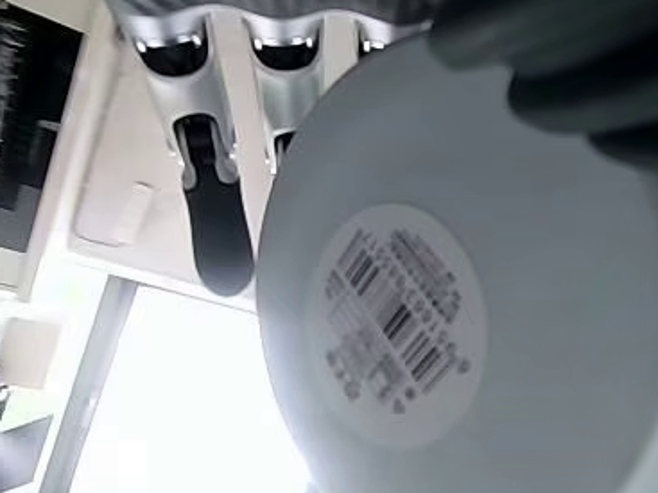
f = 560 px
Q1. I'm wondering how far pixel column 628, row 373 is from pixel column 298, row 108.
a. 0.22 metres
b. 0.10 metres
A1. b. 0.10 metres

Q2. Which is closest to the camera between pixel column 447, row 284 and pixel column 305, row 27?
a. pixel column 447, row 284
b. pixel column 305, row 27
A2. a. pixel column 447, row 284

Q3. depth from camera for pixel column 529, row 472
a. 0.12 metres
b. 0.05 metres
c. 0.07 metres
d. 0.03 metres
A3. c. 0.07 metres

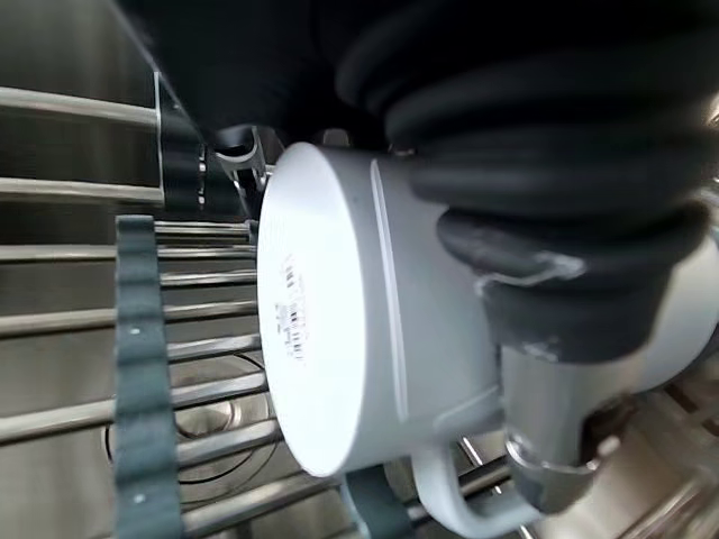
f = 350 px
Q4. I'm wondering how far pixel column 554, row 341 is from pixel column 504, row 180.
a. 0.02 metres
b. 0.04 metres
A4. a. 0.02 metres

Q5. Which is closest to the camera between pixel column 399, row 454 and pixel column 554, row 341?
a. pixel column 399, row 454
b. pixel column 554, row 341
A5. b. pixel column 554, row 341

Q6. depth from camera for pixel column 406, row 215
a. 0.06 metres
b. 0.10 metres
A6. a. 0.06 metres

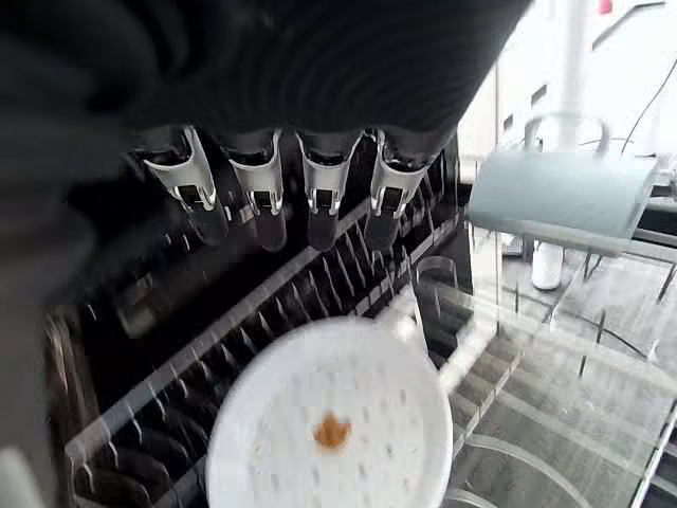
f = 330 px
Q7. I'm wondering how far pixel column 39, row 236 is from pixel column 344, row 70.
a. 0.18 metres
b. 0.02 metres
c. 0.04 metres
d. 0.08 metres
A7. d. 0.08 metres

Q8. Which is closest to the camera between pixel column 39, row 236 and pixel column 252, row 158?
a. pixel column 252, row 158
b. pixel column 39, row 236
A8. b. pixel column 39, row 236

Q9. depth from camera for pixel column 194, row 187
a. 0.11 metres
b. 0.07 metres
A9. a. 0.11 metres

